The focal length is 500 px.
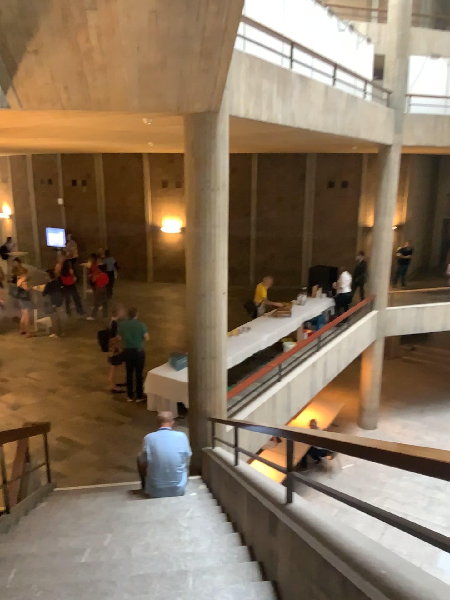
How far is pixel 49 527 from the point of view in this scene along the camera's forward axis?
4176 mm

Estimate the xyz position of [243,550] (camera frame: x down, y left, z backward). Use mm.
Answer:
(1720, -131, -3359)

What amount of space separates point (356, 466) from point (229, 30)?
3860 millimetres

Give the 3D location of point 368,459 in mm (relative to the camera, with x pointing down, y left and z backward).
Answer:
(529, -459, -1603)

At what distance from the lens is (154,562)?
3188mm

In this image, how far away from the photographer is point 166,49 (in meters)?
4.53

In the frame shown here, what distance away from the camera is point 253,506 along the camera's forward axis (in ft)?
10.8

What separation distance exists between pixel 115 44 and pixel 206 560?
419 cm

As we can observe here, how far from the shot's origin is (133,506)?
475 cm

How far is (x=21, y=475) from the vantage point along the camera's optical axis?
4805 millimetres

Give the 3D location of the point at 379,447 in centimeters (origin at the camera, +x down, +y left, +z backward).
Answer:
(47, -48, -154)

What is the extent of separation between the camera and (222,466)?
4.48 m

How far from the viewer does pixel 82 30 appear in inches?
170

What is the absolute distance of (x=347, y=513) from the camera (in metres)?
2.31

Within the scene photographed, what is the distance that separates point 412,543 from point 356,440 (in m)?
0.43
